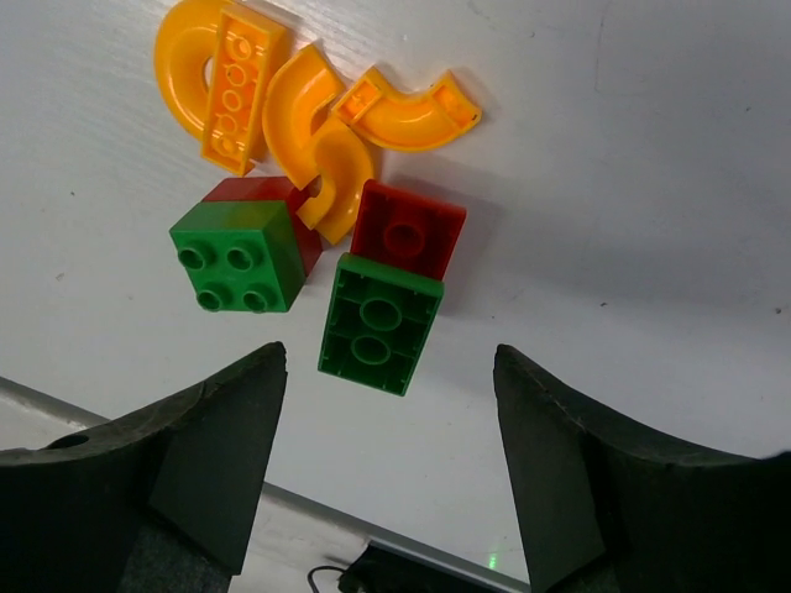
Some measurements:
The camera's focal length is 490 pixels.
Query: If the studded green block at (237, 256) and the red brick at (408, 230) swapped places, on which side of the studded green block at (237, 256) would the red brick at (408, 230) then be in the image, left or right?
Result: left
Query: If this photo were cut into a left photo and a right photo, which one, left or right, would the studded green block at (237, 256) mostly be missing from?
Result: right
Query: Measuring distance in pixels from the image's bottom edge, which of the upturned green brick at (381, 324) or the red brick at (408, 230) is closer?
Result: the upturned green brick
